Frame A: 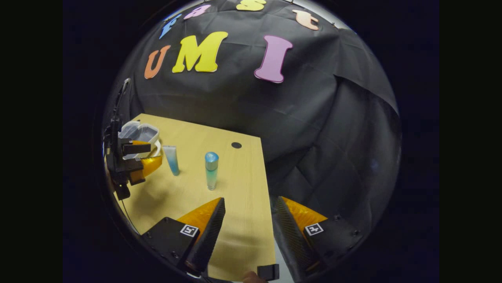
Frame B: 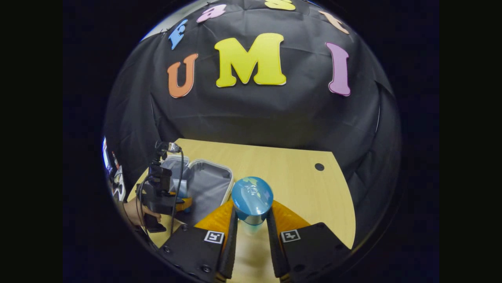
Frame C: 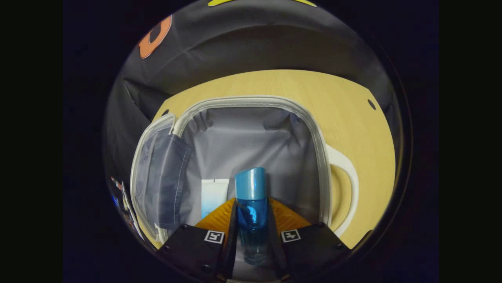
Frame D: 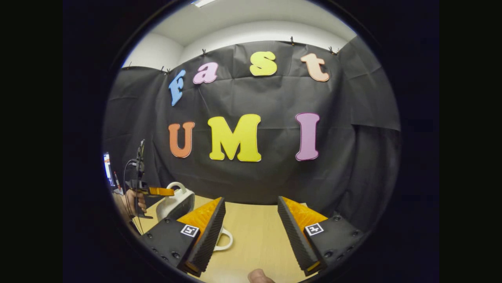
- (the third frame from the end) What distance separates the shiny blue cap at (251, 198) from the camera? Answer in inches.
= 3.8
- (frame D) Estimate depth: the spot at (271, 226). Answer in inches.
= 23.7
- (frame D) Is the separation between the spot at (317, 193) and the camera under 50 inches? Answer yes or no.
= Yes.
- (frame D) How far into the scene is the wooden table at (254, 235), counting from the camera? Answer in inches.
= 21.0
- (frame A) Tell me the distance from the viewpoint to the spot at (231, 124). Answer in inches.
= 30.1
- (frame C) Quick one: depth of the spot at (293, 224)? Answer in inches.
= 3.1
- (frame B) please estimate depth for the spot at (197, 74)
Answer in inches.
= 21.8
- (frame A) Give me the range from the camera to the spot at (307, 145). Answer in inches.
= 33.7
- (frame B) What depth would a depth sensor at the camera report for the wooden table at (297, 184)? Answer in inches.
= 17.9
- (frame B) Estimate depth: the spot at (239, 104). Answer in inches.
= 24.6
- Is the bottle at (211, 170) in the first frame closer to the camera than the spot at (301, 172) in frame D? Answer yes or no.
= Yes.
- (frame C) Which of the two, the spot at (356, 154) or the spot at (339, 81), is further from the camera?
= spot at (339, 81)
